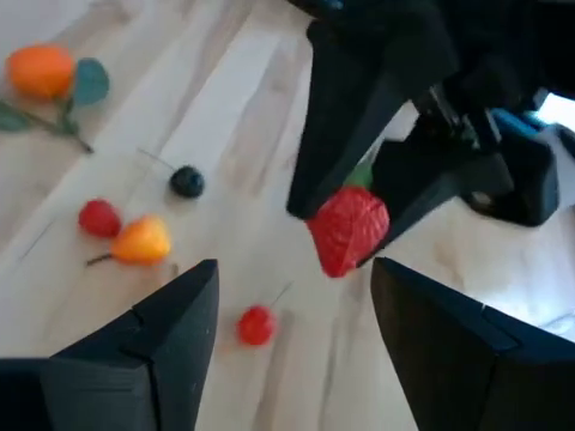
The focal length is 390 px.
Is the breadth of the loose berries at 100,218 smaller than 0.06 m?
yes
